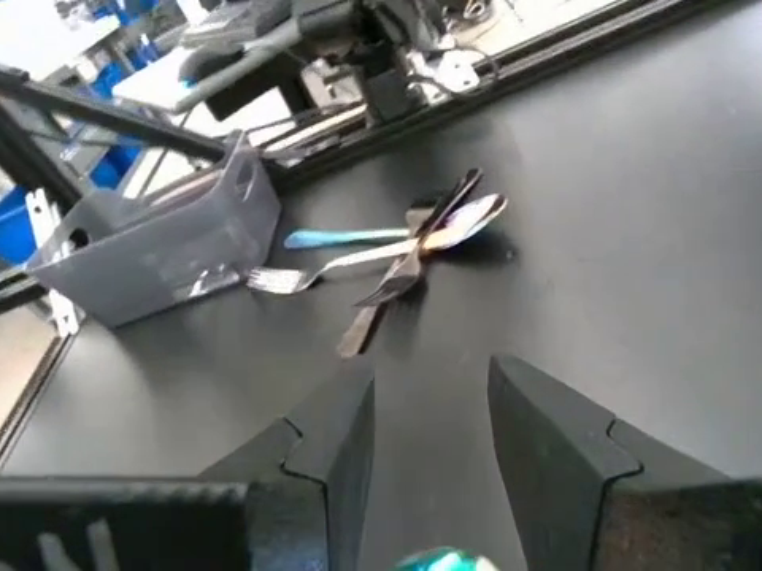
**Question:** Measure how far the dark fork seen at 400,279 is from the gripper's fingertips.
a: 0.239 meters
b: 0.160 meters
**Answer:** a: 0.239 meters

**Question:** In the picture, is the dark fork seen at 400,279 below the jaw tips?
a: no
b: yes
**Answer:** a: no

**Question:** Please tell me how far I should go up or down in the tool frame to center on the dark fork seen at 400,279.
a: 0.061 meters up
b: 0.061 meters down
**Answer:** b: 0.061 meters down

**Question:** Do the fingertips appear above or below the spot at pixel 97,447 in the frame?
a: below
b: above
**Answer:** b: above

